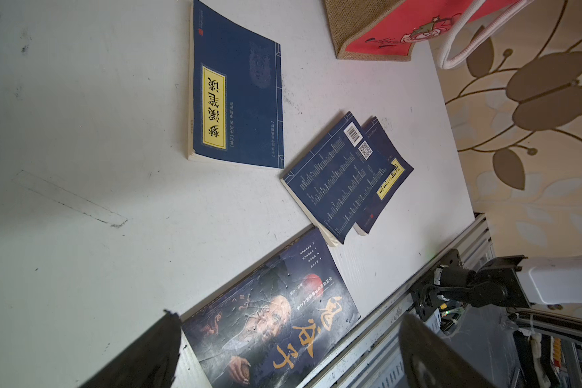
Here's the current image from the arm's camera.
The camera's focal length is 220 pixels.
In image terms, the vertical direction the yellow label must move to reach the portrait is down.
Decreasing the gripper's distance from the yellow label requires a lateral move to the left.
